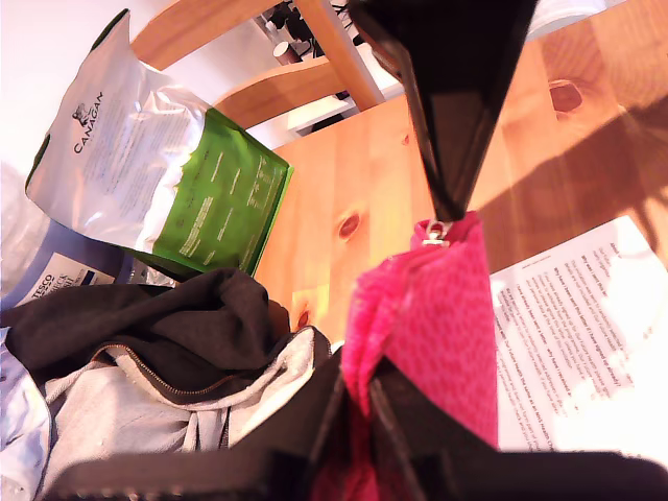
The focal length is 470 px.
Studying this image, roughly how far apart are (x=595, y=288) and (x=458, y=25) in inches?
10.08

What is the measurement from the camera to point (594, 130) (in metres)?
0.398

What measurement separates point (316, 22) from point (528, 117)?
28.5 centimetres

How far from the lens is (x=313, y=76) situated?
2.066ft

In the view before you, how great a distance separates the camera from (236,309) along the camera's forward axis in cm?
44.5

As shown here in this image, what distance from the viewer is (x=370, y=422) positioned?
0.344 ft

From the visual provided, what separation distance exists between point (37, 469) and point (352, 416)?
0.388 m

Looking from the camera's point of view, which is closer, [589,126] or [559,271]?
[559,271]

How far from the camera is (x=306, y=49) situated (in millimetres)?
1128

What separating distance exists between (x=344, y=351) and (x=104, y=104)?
41.8 centimetres

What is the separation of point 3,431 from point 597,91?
0.583 meters

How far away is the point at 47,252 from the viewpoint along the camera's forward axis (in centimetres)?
48.0

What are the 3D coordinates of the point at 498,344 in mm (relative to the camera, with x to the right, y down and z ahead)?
(121, 69, 365)

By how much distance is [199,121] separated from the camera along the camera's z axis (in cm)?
48.3

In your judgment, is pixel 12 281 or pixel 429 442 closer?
pixel 429 442

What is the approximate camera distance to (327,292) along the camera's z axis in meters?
0.479

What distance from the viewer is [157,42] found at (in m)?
0.584

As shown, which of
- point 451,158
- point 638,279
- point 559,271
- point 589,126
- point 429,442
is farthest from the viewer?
point 589,126

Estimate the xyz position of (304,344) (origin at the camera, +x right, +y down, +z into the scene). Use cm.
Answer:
(-3.5, 8.3, 44.2)

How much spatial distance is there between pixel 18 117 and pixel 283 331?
0.523 metres

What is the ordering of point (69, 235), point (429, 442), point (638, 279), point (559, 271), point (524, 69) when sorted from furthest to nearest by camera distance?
point (69, 235) → point (524, 69) → point (559, 271) → point (638, 279) → point (429, 442)

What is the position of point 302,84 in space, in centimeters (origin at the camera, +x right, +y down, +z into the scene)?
(-5.3, -23.4, 64.3)

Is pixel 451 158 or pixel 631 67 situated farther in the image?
pixel 631 67
